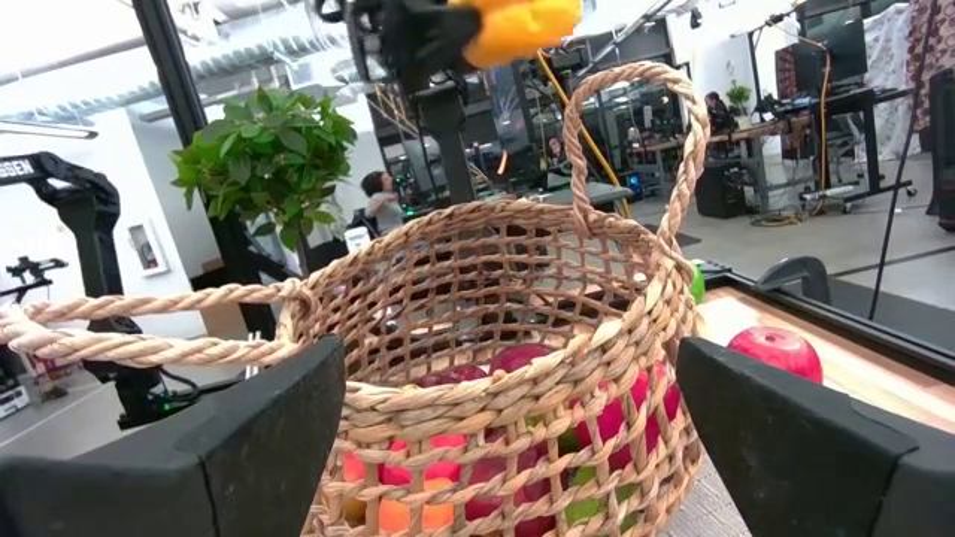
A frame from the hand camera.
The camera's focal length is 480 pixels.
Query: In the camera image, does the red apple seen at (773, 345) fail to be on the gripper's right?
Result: no
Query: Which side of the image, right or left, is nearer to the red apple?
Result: right
